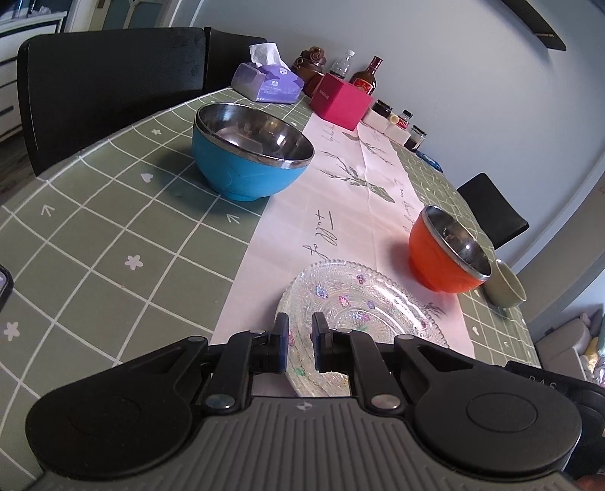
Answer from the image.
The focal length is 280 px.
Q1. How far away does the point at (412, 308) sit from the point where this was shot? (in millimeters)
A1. About 241 mm.

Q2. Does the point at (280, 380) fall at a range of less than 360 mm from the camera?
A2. Yes.

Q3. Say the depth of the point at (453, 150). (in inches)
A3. About 41.5 in.

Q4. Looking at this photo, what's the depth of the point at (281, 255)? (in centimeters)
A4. About 25.9 cm.

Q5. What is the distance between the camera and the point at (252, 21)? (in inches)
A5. About 32.5 in.

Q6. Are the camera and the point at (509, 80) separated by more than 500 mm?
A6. Yes.

